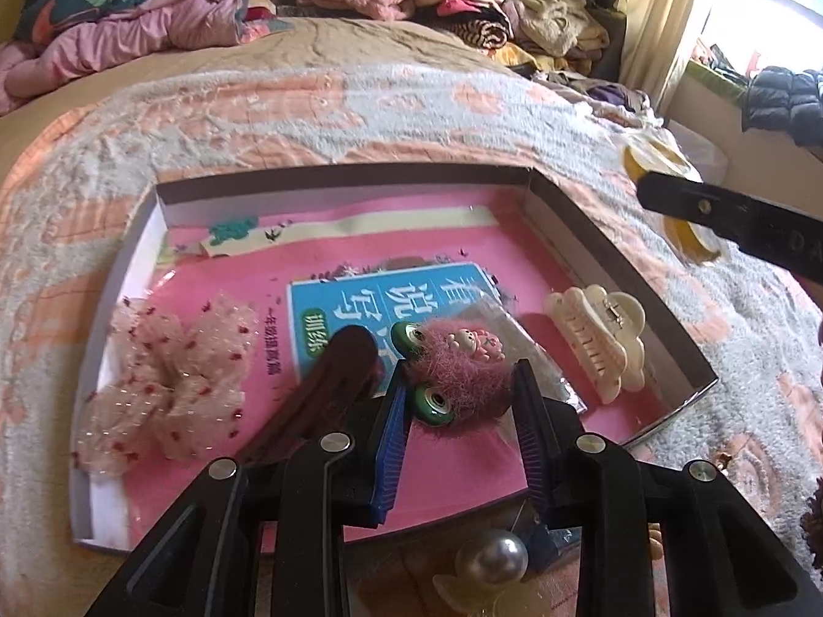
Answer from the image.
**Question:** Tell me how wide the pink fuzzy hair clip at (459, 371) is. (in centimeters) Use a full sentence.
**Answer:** Edge to edge, the pink fuzzy hair clip at (459, 371) spans 2.8 cm.

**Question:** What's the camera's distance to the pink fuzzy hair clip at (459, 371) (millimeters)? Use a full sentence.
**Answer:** Along the camera's viewing axis, the pink fuzzy hair clip at (459, 371) is 103 mm out.

